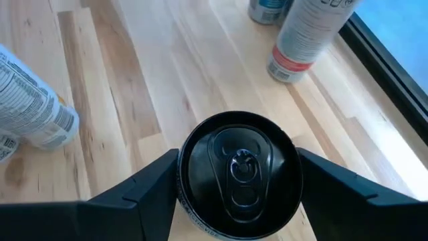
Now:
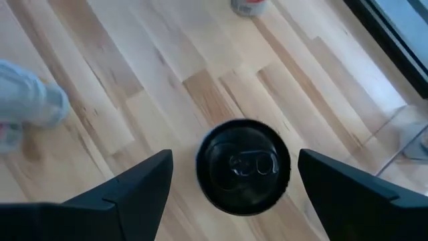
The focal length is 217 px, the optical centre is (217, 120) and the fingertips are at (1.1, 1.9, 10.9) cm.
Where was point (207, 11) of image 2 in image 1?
[243, 69]
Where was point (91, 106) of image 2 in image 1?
[100, 137]
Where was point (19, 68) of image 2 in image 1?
[41, 81]
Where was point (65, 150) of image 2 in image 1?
[52, 178]
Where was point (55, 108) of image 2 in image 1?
[61, 130]
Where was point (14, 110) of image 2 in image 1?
[16, 122]
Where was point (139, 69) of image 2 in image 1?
[162, 111]
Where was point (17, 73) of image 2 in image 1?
[38, 85]
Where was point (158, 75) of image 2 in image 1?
[179, 121]
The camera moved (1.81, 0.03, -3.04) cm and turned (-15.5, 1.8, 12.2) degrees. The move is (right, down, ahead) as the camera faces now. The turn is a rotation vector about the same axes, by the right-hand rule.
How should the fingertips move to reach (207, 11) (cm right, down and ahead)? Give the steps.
Same point in image 1: (243, 69)
Lens distortion: small, but the parallax is too slight for a reliable depth
Depth ~ 30.7 cm
Right of the camera ~ -1.4 cm
Down from the camera ~ -15.6 cm
From the fingertips = (right, down, depth) - fingertips = (-1.4, -15.6, 30.7) - (1.1, 1.9, 10.9) = (-2.5, -17.5, 19.8) cm
Is that point where the fingertips would close? no
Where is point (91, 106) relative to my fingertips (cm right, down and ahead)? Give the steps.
Same point in image 1: (100, 137)
Lens distortion: small
With the camera's turn undone = (100, 137) rotated by (15.5, -1.8, -12.2) degrees = (91, 104)
Disparity in y = 104 - 106 = -2 px, too small to triangulate
Depth ~ 27.4 cm
Right of the camera ~ -16.1 cm
Down from the camera ~ -1.8 cm
From the fingertips = (right, down, depth) - fingertips = (-16.1, -1.8, 27.4) - (1.1, 1.9, 10.9) = (-17.2, -3.7, 16.5) cm
Is that point where the fingertips would close? no
